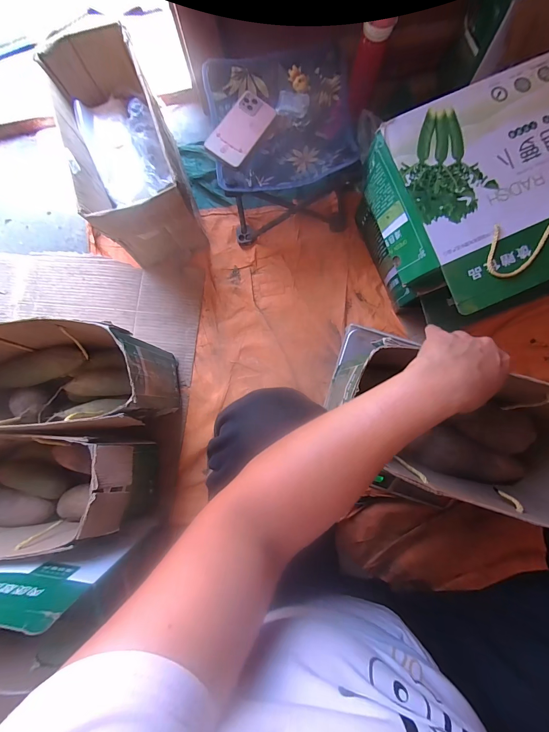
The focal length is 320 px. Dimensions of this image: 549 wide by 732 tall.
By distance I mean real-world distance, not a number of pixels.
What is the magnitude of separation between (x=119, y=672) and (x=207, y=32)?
0.98m

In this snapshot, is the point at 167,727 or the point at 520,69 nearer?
the point at 167,727

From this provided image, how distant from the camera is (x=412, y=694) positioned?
21.8cm

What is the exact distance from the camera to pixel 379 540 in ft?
2.32

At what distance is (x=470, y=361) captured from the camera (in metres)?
0.27

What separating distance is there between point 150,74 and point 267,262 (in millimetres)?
577

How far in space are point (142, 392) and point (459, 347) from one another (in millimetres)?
472

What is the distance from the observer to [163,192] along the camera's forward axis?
559 millimetres

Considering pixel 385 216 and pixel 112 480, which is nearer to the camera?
pixel 112 480

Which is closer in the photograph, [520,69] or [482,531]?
[520,69]

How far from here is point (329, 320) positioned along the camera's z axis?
30.12 inches

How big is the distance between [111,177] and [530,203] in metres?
0.84

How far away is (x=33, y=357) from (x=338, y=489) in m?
0.67

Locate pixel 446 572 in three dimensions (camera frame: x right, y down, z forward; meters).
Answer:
(0.388, 0.466, 0.711)

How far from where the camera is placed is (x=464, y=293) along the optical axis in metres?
0.53

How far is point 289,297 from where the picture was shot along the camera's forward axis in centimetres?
78.5

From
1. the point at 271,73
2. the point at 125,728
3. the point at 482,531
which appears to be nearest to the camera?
the point at 125,728

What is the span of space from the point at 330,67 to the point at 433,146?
0.957ft

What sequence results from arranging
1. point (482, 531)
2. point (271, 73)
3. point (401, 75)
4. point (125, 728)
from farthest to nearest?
point (401, 75) → point (482, 531) → point (271, 73) → point (125, 728)

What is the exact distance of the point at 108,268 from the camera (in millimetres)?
795

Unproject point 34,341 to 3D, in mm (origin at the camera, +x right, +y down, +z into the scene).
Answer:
(-471, -49, 620)

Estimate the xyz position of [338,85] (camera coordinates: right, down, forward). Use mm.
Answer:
(127, -557, 626)

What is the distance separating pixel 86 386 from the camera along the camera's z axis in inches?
25.16
